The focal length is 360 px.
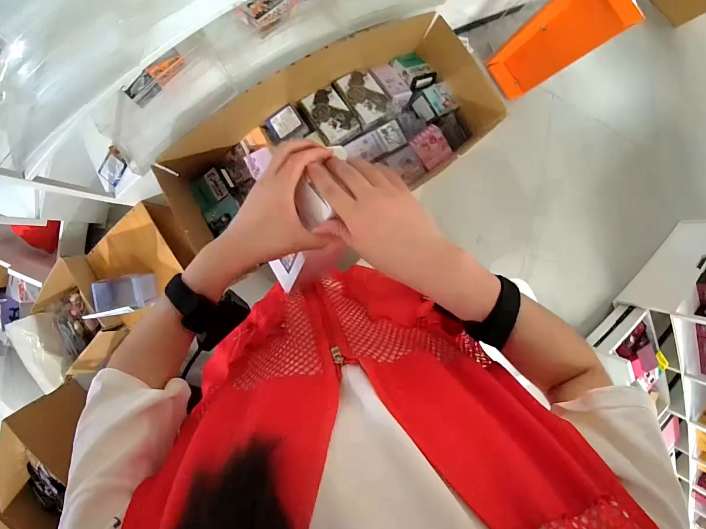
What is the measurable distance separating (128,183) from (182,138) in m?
0.206

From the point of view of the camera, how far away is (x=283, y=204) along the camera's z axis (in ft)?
1.069

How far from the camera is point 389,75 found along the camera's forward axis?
3.117 ft

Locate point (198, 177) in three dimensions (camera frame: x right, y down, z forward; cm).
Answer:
(-42.8, -23.3, 90.8)

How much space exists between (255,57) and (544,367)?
92.4 cm

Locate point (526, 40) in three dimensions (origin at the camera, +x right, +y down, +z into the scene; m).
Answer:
(0.643, -0.846, 1.052)

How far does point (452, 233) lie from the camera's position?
4.583ft

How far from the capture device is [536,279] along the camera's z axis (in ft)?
4.641

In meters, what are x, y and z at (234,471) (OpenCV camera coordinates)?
(-0.072, 0.122, 0.180)

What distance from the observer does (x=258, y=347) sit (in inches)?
14.66

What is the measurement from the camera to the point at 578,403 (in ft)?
0.802

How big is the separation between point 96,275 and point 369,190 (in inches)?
41.24

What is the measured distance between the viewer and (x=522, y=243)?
1.413m

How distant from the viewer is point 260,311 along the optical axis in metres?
0.420

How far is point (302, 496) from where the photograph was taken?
170 mm
